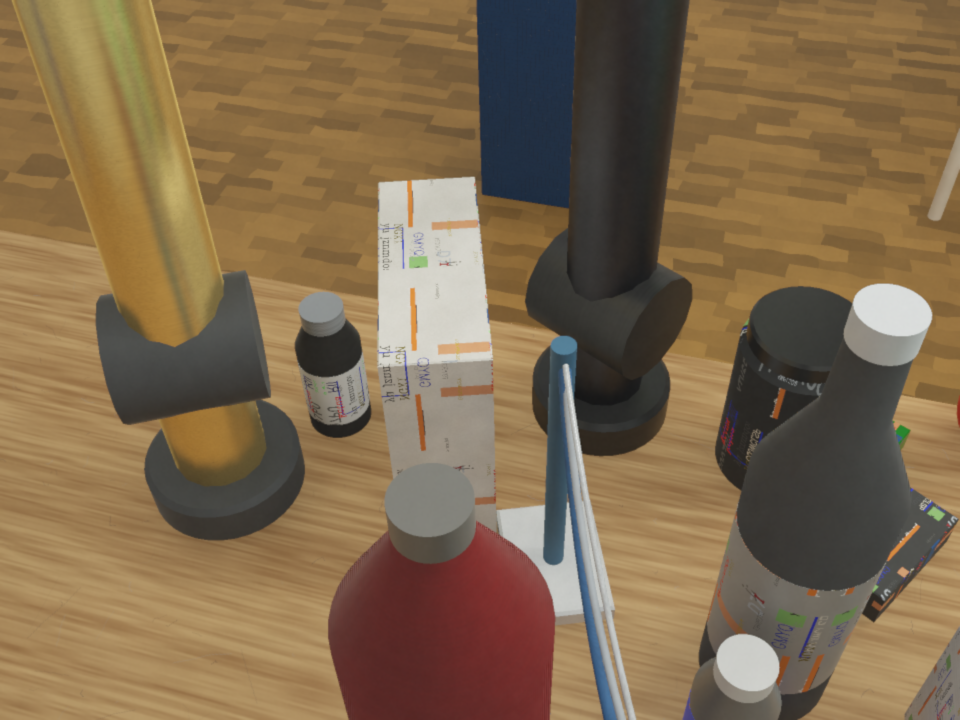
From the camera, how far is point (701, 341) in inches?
79.82

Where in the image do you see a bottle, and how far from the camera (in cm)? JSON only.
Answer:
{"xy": [823, 506], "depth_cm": 46.7}

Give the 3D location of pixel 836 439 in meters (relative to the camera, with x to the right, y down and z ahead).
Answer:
(0.156, 0.035, 0.454)

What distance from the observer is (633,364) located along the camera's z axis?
0.678 m

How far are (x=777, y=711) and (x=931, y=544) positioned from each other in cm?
19.8

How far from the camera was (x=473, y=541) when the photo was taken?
0.354 metres

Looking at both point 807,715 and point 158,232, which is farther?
point 807,715

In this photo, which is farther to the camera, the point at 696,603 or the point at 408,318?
the point at 696,603

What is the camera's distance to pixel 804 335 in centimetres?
63.4

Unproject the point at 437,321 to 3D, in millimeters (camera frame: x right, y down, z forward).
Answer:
(-23, -21, 566)

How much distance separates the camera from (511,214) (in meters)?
2.309

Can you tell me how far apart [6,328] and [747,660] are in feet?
2.115

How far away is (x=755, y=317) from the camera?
0.645 m

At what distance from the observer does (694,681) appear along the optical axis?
1.771 feet

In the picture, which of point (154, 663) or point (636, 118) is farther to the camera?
point (154, 663)

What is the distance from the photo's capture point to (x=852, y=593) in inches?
19.86

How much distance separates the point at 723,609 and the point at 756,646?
53 millimetres

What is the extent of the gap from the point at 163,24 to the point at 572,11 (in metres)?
1.455
